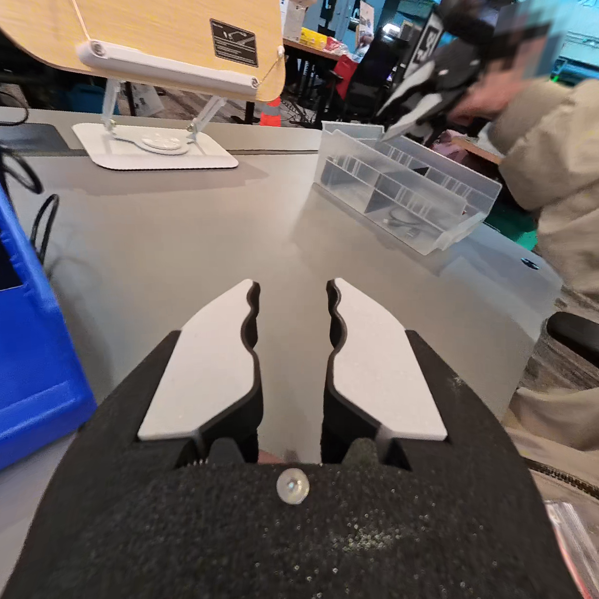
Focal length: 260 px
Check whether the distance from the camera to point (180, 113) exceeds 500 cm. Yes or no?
no

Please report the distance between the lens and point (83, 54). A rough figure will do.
27 cm

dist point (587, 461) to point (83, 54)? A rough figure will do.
60 cm

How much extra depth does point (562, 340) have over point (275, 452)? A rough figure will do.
19 cm

